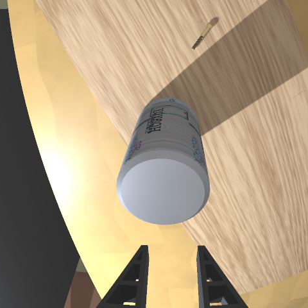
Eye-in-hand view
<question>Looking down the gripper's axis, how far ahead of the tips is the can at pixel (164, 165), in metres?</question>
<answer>About 0.068 m.</answer>
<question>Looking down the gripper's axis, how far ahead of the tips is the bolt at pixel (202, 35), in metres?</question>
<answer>About 0.184 m.</answer>
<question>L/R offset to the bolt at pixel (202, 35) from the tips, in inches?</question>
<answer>It's 1.1 in to the right.</answer>
